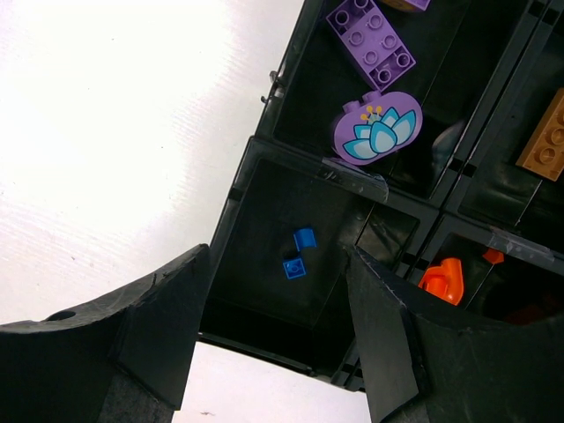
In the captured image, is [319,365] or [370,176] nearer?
[370,176]

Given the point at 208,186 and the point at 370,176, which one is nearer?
the point at 370,176

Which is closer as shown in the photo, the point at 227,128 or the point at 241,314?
the point at 227,128

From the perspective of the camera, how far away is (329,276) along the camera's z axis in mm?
302

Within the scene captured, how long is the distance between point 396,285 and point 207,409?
32.1 cm

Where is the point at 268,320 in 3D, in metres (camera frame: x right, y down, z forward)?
(-0.018, 0.098, 0.307)

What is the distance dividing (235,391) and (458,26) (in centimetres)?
36.8

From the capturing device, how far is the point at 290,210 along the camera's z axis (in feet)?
0.934

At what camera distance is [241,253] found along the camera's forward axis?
294mm

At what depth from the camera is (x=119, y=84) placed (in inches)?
10.16

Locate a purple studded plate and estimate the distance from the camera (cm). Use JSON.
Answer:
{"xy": [371, 42], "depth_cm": 23.6}

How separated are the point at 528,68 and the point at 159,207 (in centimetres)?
26.9

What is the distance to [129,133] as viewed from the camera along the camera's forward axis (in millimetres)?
268

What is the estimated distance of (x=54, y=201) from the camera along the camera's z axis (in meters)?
0.280

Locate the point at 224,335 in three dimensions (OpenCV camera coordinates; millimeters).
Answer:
(-51, 100, 273)

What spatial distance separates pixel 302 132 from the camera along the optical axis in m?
0.271

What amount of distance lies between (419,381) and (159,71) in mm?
265

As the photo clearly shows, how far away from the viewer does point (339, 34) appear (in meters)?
0.234
